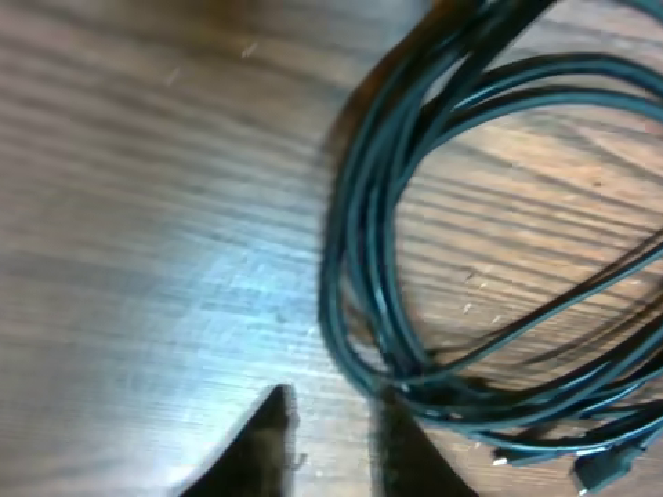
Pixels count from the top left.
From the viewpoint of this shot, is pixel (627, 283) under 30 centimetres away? yes
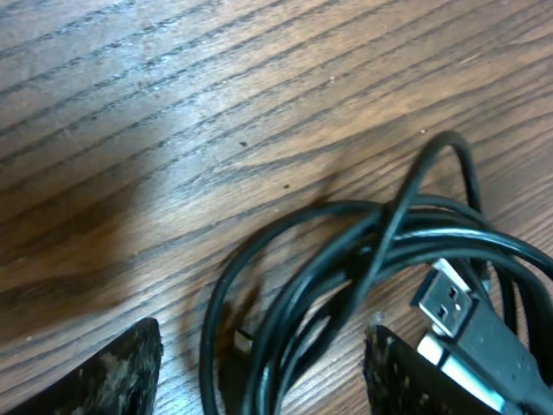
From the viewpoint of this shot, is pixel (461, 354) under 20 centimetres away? yes
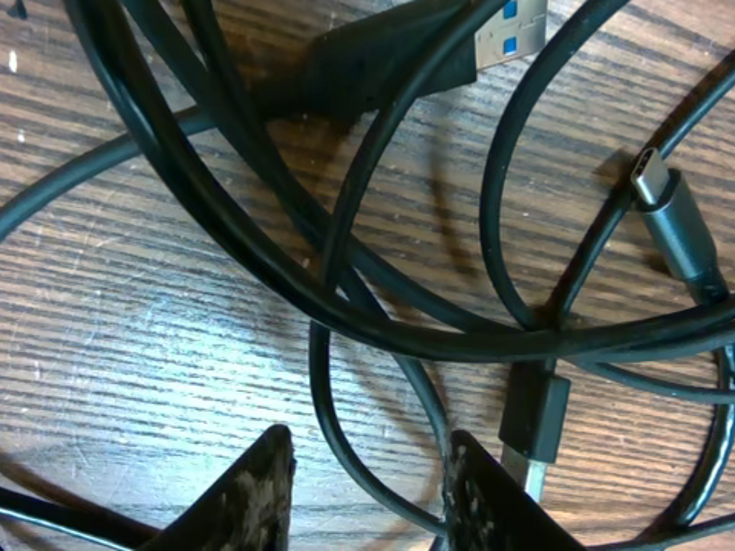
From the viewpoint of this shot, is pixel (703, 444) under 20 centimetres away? yes
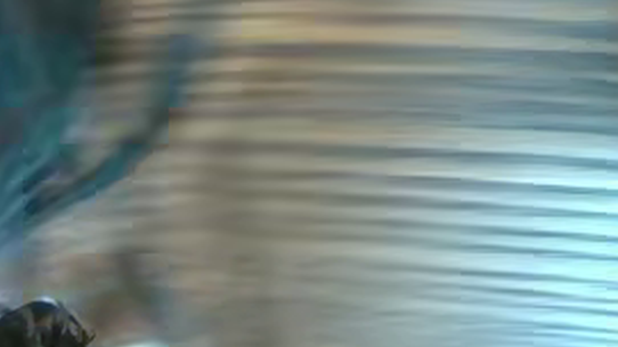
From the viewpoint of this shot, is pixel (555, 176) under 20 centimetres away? yes
